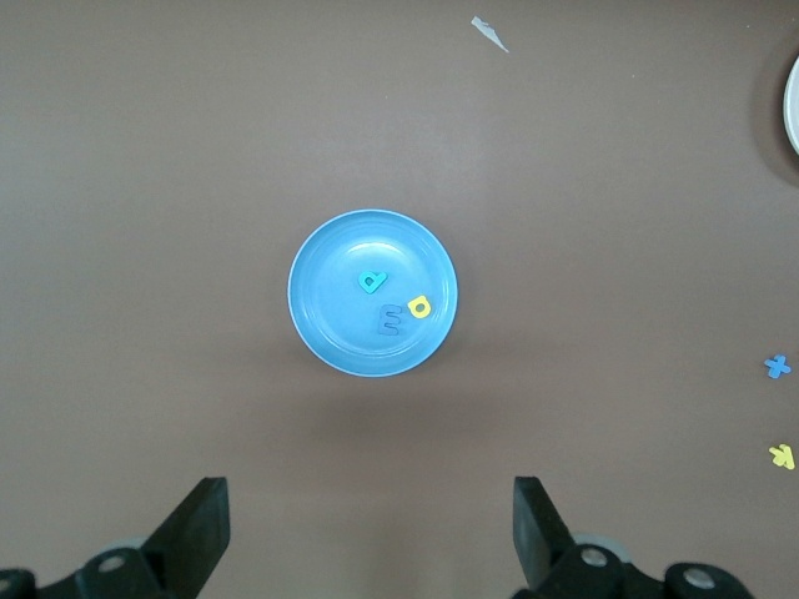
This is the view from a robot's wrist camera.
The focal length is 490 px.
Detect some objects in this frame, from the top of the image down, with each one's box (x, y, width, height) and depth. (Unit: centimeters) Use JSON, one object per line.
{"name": "white paper scrap", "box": [471, 16, 38, 38], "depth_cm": 54.6}
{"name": "blue plate", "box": [287, 210, 171, 167], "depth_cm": 58.3}
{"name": "yellow letter", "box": [407, 295, 25, 23], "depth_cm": 58.4}

